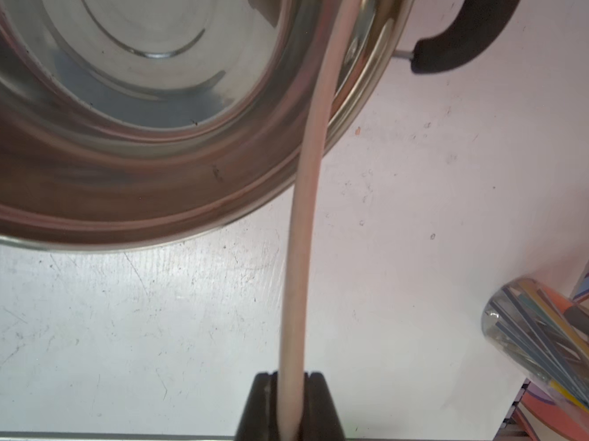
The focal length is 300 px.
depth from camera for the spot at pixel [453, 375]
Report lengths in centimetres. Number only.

35.5

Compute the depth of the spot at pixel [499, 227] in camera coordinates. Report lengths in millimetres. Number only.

303

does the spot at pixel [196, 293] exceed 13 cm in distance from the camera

yep

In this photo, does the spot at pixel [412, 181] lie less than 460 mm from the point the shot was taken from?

yep

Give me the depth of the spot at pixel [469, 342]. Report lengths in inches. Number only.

13.5

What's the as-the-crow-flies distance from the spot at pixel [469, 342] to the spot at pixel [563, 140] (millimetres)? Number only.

219

